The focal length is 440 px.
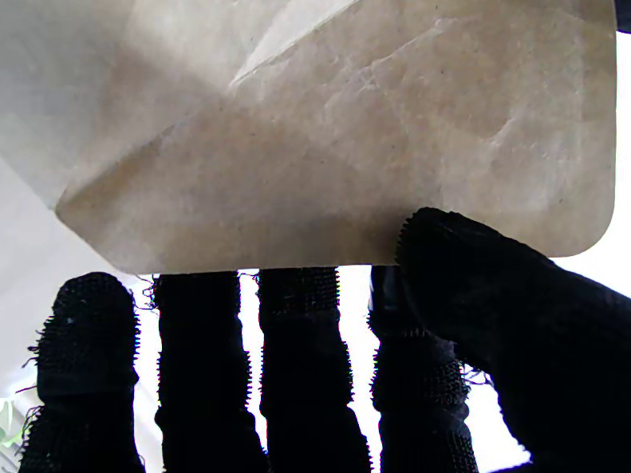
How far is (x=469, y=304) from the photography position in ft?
0.233

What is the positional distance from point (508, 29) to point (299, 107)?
0.188ft

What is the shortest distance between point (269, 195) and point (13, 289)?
486mm

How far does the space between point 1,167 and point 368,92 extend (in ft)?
1.608

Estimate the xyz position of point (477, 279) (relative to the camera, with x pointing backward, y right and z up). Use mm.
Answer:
(-72, 27, -7)

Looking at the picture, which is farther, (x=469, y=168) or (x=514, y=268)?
(x=469, y=168)

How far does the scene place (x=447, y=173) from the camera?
0.107m

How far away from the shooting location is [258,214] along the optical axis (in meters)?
0.090

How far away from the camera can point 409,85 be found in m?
0.100

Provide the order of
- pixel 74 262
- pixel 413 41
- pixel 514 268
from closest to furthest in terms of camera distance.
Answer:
pixel 514 268 → pixel 413 41 → pixel 74 262

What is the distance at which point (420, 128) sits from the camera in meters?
0.102

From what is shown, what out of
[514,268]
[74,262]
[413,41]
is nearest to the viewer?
[514,268]

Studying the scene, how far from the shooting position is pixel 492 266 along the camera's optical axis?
0.235 feet

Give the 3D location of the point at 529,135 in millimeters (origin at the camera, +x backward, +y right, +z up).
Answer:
(-113, 55, 26)

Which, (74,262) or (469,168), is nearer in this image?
(469,168)

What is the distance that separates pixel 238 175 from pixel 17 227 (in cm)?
47.2

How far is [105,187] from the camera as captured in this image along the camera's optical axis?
8.6 cm

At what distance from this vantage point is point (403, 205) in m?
0.103

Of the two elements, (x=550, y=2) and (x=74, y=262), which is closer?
(x=550, y=2)

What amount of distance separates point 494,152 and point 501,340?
0.062 m

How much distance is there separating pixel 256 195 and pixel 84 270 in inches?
17.91

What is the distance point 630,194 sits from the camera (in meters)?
0.733

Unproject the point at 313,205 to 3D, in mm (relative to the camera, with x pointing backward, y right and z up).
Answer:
(-93, -1, 7)
